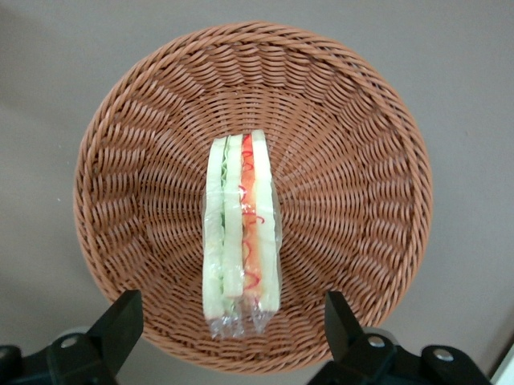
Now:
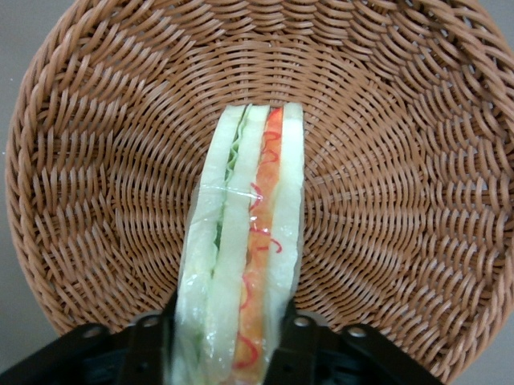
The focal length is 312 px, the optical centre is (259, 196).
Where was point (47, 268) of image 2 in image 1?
[108, 271]
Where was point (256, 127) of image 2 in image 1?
[236, 150]
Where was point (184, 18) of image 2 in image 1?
[177, 87]
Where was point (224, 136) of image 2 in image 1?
[216, 159]
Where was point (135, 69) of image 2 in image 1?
[148, 125]
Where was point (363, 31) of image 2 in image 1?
[295, 76]
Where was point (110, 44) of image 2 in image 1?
[132, 113]
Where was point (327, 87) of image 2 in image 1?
[279, 114]
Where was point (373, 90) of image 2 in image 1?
[311, 111]
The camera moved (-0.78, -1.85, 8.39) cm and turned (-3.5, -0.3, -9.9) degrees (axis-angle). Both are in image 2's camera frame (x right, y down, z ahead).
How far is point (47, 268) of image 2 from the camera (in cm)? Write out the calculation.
Same point in image 1: (108, 271)
Lens distortion: small
Without the rotation = (108, 271) rotated by (3.5, 0.3, 9.9) degrees = (103, 225)
Disparity in x = 103 - 47 = 56 px
Pixels from centre = 103 - 259 = -156 px
Depth = (focal length * move right - pixels from centre * move ahead) / disparity = (312 * (-0.78) - (-156) * 8.39) / 56 = (-243.36 - (-1308.84)) / 56 = 1065.48 / 56 = 19.0 cm
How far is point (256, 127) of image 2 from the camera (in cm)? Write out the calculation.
Same point in image 1: (236, 150)
Lens distortion: small
Without the rotation = (236, 150) rotated by (3.5, 0.3, 9.9) degrees = (247, 127)
Disparity in x = 247 - 256 = -9 px, too small to triangulate
Depth ≈ 16.6 cm
